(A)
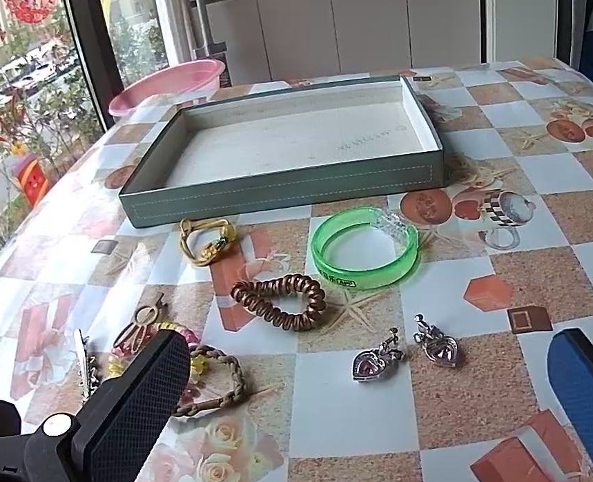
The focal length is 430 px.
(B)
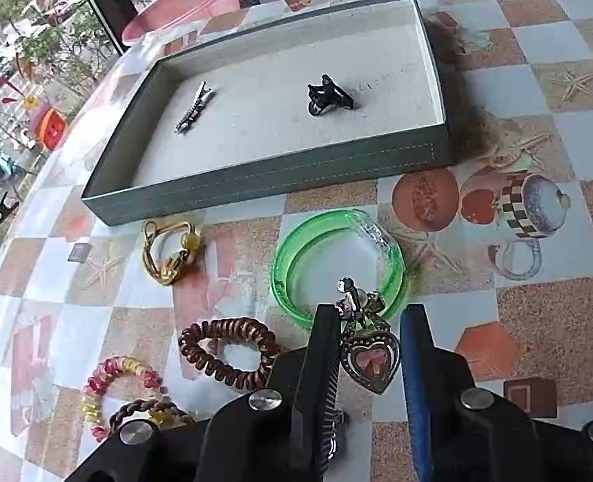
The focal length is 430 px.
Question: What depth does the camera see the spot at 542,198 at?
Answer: The spot at 542,198 lies at roughly 21.6 cm from the camera.

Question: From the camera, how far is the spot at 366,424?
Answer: The depth of the spot at 366,424 is 18.7 cm.

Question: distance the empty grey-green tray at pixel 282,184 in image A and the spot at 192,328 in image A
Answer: The direct distance between the empty grey-green tray at pixel 282,184 in image A and the spot at 192,328 in image A works out to 13.9 cm.

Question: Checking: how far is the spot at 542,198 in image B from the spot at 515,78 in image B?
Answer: Going straight from the spot at 542,198 in image B to the spot at 515,78 in image B covers 12.3 cm.

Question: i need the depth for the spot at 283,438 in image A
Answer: Relative to the camera, the spot at 283,438 in image A sits at a depth of 20.0 cm.

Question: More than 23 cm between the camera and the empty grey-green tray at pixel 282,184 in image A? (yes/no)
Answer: Yes.

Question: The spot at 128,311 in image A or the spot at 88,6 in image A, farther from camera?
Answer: Checking the spot at 128,311 in image A against the spot at 88,6 in image A, the farther from the camera turns out to be the spot at 88,6 in image A.

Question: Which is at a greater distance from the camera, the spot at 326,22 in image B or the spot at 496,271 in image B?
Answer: Measured from the camera, the farther of the spot at 326,22 in image B and the spot at 496,271 in image B is the spot at 326,22 in image B.

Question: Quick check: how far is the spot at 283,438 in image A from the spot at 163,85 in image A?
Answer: Measured point to point, the spot at 283,438 in image A and the spot at 163,85 in image A are 139.4 cm apart.

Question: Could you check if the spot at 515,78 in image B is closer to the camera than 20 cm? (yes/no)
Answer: No.

